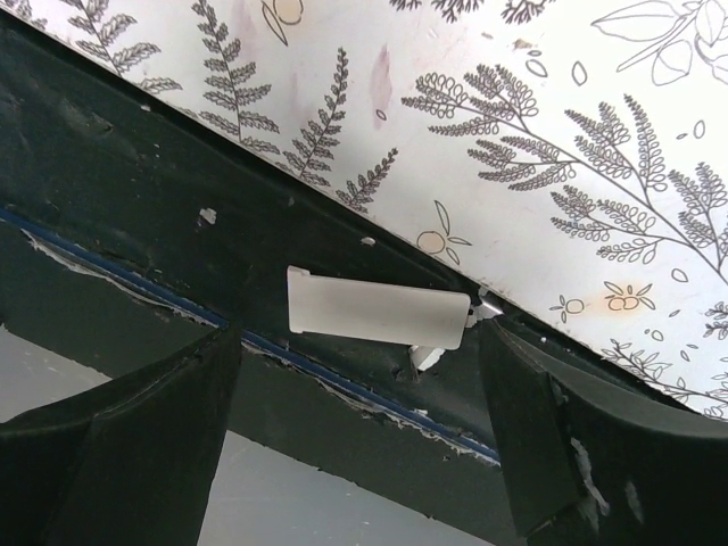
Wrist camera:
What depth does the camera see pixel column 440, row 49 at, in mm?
107 millimetres
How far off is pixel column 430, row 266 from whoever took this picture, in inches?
6 inches
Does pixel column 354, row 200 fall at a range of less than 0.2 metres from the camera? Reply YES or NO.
YES
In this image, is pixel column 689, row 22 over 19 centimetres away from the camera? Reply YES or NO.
NO
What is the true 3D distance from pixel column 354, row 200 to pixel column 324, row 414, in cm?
10 centimetres
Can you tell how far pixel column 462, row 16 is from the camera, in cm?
10 centimetres
